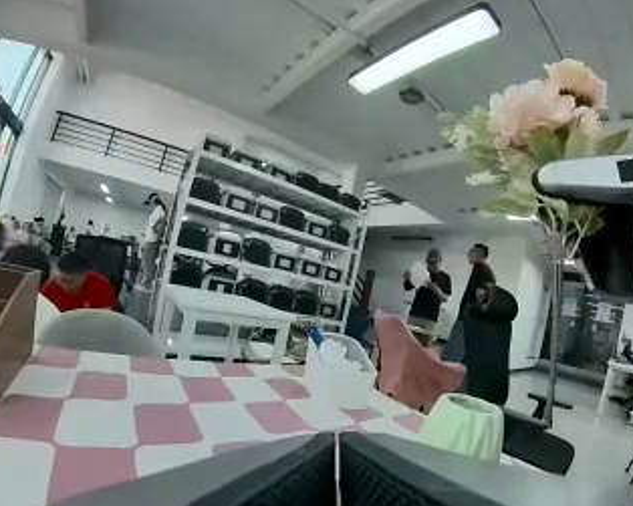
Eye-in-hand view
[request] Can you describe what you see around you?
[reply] I'm looking across a table with a pink and white checkered top in a bright, white-walled indoor space. Behind it is a tall white shelving unit filled with dark items, and several people are sitting or standing around the room. Pale pink flowers rise on the right side of the view.
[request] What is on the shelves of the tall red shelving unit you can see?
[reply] The shelving unit is actually white, and it holds rows of mostly dark items.
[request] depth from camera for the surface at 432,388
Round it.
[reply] The distance from the camera to the surface at 432,388 is 1.9 m.
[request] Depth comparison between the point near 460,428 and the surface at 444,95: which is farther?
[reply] In terms of distance to the camera, between the point near 460,428 and the surface at 444,95 the larger belongs to the surface at 444,95.
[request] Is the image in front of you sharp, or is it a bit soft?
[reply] It's a bit soft, with fine details looking blurry.
